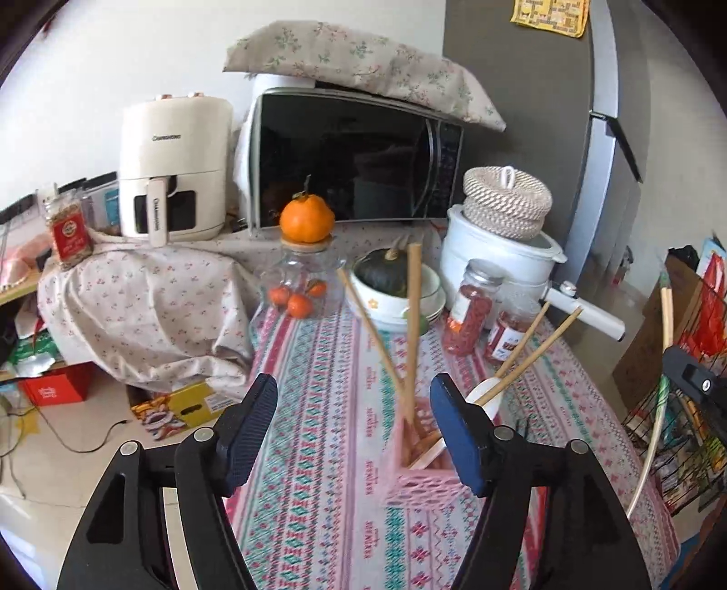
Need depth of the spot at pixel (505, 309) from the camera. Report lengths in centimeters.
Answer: 36.8
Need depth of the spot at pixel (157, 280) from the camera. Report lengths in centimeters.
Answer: 41.1
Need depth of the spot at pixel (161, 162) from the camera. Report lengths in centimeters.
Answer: 35.4
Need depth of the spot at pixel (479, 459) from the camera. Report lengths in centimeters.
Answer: 6.6
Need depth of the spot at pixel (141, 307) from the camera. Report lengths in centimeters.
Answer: 40.8
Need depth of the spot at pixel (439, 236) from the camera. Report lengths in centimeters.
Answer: 72.8
